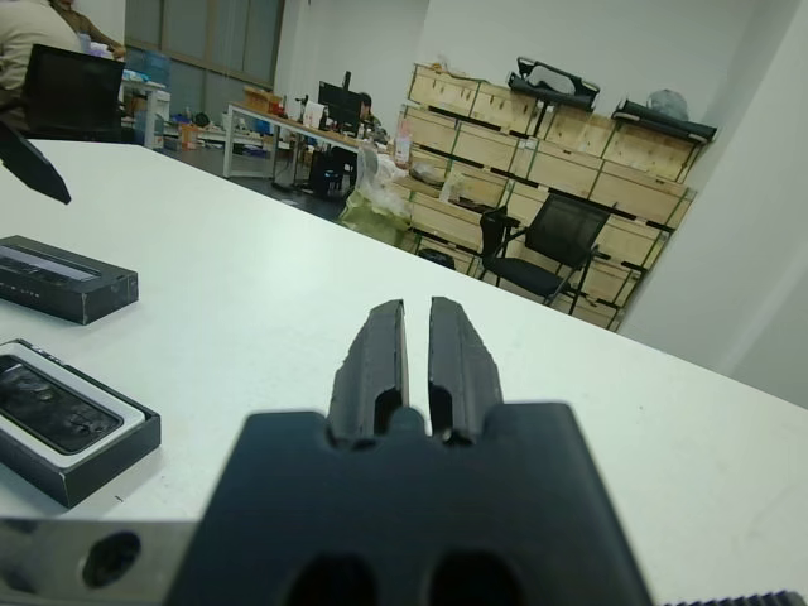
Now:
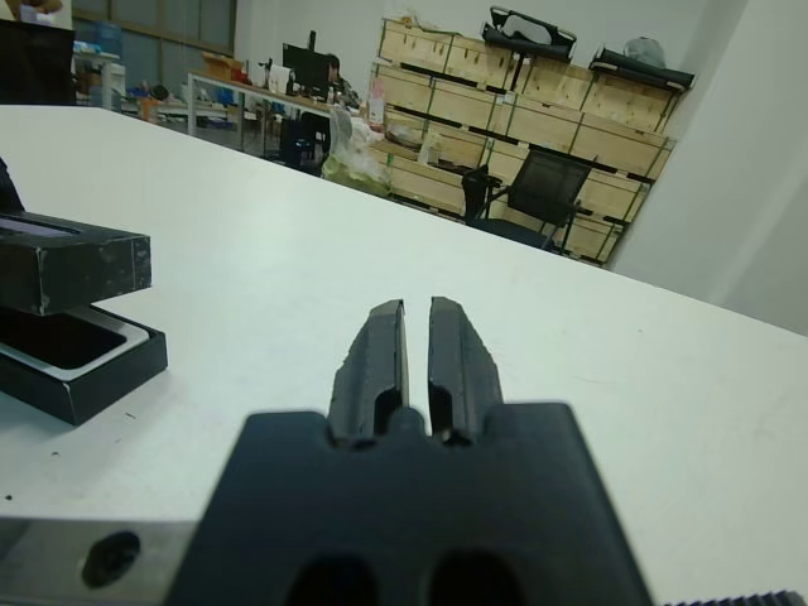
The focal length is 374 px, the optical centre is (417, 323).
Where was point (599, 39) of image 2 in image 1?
[622, 90]
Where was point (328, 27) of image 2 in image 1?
[363, 67]
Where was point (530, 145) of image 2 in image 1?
[550, 189]
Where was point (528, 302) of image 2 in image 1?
[527, 371]
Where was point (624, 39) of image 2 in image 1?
[648, 91]
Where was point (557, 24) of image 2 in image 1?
[581, 75]
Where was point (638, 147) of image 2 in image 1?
[658, 196]
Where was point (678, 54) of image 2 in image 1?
[702, 107]
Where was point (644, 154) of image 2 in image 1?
[664, 203]
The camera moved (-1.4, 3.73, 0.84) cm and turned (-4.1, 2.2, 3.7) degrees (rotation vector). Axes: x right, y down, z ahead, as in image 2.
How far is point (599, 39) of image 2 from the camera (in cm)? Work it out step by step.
Same point in image 1: (622, 90)
Lens distortion: small
Corrected for the turn = (622, 90) rotated by (4.1, -2.2, -3.7) degrees = (597, 43)
Parallax in y = 43 − 39 = 4 px, too small to triangulate
Depth ≈ 253.6 cm
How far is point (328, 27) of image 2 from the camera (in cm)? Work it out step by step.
Same point in image 1: (363, 67)
Lens distortion: small
Corrected for the turn = (363, 67) rotated by (4.1, -2.2, -3.7) degrees = (327, 28)
Parallax in x = 327 − 328 = -1 px, too small to triangulate
Depth ≈ 374.5 cm
